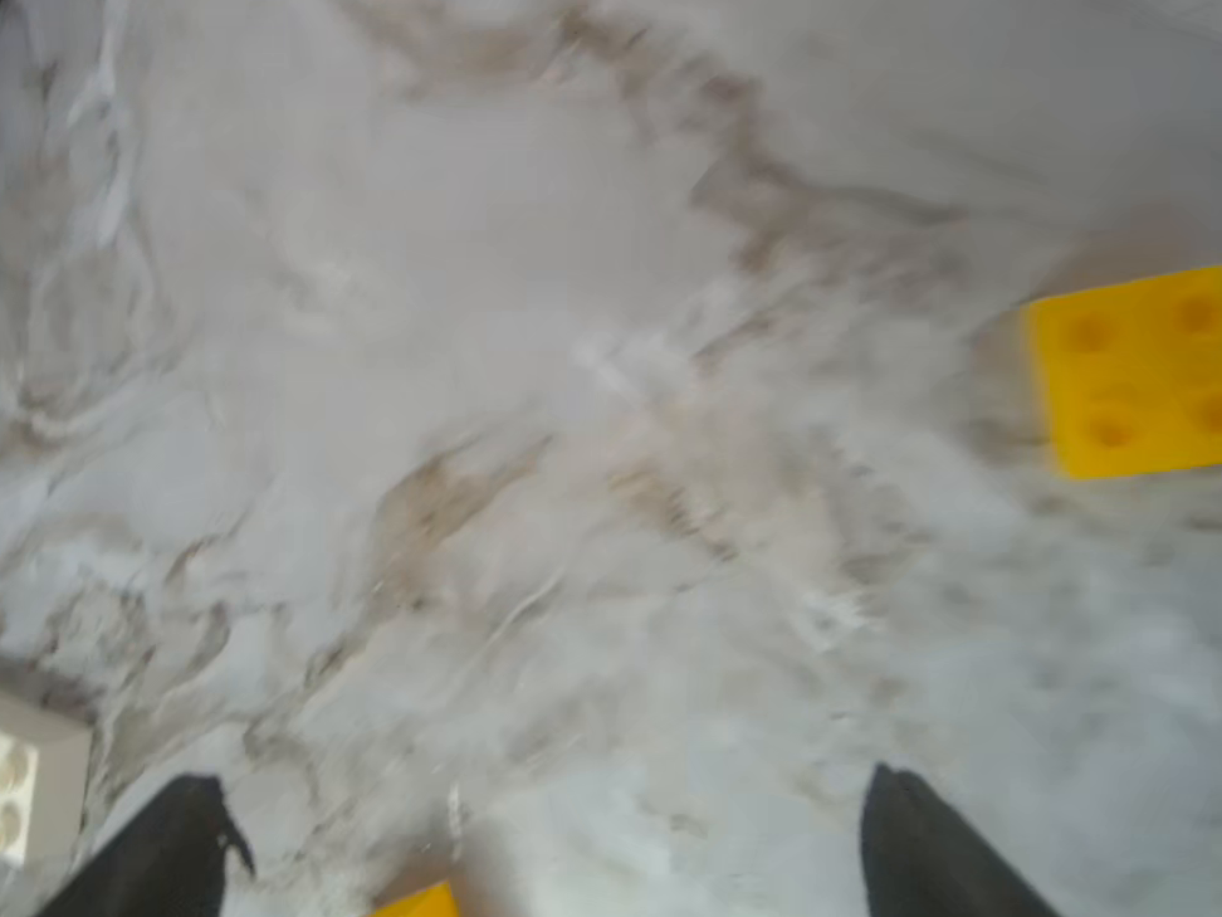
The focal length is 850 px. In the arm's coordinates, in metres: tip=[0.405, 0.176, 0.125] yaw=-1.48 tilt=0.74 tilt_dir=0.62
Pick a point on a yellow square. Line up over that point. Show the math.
Yellow square: pixel (1149, 375)
Spot straight below the gripper: (751, 651)
Gap right in the picture: about 0.076 m
Gap up in the picture: about 0.053 m
Picture right, in the arm's axes = (cos(yaw), sin(yaw)) = (cos(-1.48), sin(-1.48)) = (0.091, -0.996)
Picture up, in the arm's axes = (-sin(yaw), cos(yaw)) = (0.996, 0.091)
Move = gap right * picture right + gap up * picture up = 0.076 * (0.091, -0.996) + 0.053 * (0.996, 0.091) = (0.060, -0.071) m
New position = tip + move = (0.405, 0.176) + (0.060, -0.071) = (0.465, 0.105) m
Distance to move = sqrt(0.060^2 + (-0.071)^2) = 0.093 m
Lined up before moving (within 0.02 m)? 0.093 >= 0.02, so no
